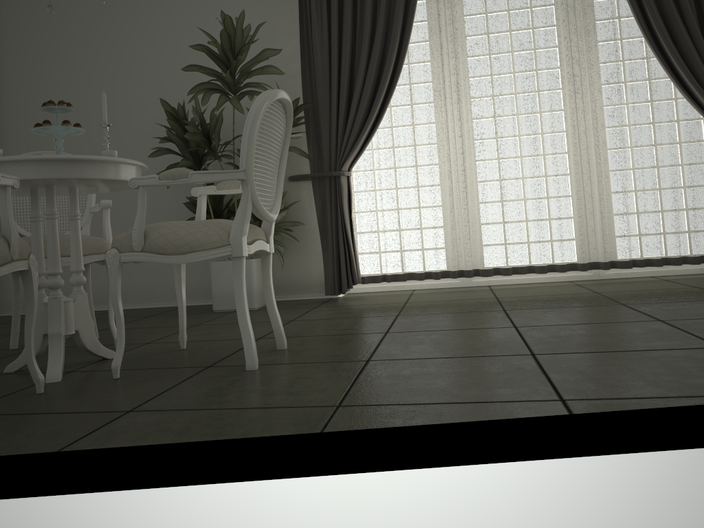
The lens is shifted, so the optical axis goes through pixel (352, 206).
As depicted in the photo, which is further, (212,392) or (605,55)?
(605,55)

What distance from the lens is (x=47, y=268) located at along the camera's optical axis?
2396 millimetres

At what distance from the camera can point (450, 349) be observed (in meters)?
2.33

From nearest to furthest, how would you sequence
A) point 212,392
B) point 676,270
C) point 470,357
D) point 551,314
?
point 212,392, point 470,357, point 551,314, point 676,270

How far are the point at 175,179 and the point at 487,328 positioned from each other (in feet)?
4.99

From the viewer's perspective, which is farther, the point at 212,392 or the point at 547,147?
the point at 547,147

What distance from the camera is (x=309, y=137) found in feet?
15.2

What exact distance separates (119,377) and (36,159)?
841 millimetres

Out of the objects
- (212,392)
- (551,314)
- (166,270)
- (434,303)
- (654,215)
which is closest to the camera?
(212,392)

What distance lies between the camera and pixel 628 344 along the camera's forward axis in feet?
7.20

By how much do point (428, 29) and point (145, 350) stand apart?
315cm

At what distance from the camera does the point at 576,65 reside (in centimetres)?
447

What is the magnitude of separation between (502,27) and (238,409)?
148 inches

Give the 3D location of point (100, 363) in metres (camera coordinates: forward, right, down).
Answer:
(2.56, -1.06, 0.66)

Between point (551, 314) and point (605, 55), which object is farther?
point (605, 55)

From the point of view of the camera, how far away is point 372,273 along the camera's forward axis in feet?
15.2

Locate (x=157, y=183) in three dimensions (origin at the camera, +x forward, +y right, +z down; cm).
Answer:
(221, -71, -9)

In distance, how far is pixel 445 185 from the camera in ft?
15.1

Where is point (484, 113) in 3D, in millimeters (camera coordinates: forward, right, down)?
(4529, 988, -698)

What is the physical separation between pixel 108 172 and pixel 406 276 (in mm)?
2712

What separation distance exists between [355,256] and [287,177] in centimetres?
89

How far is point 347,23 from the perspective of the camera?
453 centimetres

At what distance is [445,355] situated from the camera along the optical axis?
2.23 meters
